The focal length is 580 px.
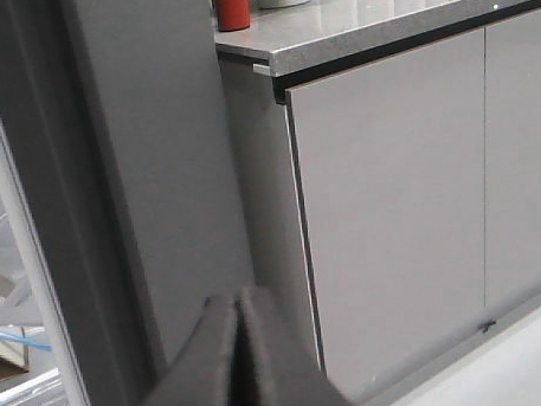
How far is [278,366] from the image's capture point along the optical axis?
0.280 feet

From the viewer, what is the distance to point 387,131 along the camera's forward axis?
1.126 metres

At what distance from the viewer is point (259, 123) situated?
1072 mm

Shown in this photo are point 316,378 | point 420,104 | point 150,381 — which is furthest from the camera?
point 420,104

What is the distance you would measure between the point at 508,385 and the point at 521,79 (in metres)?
0.668

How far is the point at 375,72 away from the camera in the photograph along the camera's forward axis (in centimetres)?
106.0

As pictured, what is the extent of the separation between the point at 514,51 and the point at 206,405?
4.431ft

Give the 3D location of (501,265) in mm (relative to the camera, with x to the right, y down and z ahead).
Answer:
(570, 153, 1490)

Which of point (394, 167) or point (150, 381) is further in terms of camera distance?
point (394, 167)

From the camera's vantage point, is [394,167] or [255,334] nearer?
[255,334]

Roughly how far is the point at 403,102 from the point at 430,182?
0.210 meters

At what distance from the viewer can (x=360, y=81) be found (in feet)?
3.428

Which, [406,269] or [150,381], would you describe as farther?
[406,269]

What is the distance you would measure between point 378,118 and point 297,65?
0.781ft

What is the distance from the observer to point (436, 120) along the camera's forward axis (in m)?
1.196

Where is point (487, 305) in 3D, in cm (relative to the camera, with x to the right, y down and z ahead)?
(54.4, 25.8, 152.0)

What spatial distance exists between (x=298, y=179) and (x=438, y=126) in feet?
1.165

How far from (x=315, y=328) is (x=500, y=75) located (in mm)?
666

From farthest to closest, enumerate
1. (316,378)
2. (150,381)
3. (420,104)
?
(420,104)
(150,381)
(316,378)

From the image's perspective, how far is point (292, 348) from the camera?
0.298 feet

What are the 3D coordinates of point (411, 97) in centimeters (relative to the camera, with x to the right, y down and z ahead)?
(27.3, -20.5, 113.3)

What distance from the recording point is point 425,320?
137.4cm

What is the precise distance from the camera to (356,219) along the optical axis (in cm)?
114.3
